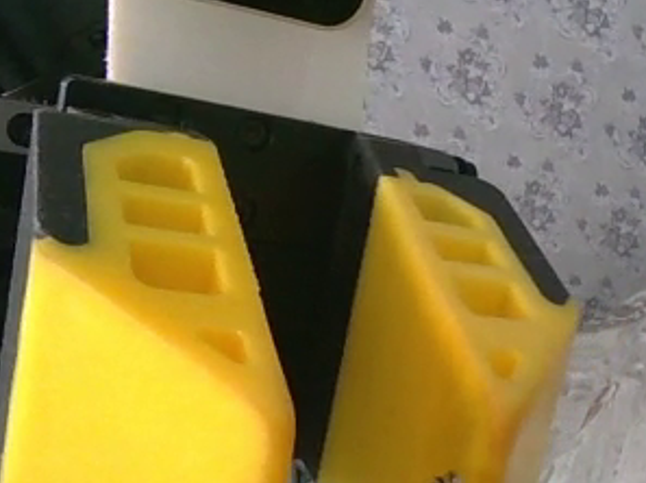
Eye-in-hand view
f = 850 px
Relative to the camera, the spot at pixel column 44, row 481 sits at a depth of 100 millimeters.
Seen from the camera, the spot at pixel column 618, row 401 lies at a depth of 598 millimeters.
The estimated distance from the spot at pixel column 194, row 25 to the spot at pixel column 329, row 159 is 34 millimeters.
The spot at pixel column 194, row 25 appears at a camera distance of 158 millimeters.
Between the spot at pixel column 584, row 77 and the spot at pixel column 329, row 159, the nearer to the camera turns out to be the spot at pixel column 329, row 159.
